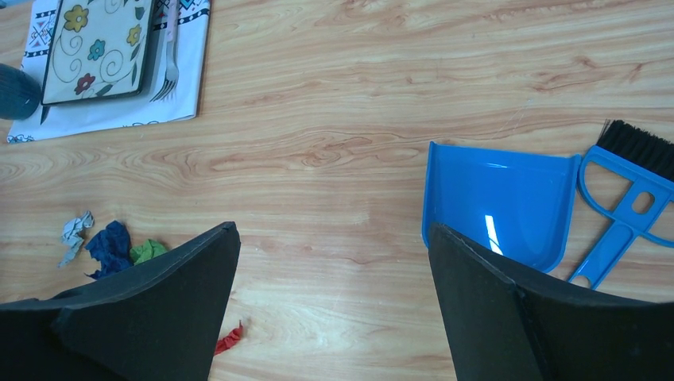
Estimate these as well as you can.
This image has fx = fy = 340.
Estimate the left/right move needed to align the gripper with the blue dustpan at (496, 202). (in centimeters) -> Something like 15.6 cm right.
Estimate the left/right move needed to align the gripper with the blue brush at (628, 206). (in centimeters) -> Something like 24.8 cm right.
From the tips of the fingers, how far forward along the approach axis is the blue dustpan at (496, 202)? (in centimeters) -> 11.0 cm along the approach axis.
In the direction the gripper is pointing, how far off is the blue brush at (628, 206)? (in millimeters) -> 85 mm.
